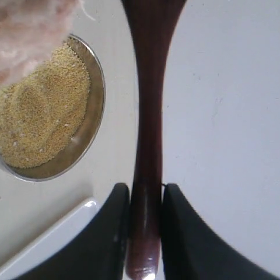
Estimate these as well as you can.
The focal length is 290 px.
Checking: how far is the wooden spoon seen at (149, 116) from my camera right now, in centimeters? 10.0 centimeters
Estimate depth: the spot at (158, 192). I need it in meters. 0.105 meters
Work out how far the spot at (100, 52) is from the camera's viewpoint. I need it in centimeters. 40.0 centimeters
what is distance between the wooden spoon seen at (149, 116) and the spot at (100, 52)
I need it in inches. 12.8 inches
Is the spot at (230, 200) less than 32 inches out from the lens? yes
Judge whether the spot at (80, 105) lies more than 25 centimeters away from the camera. yes
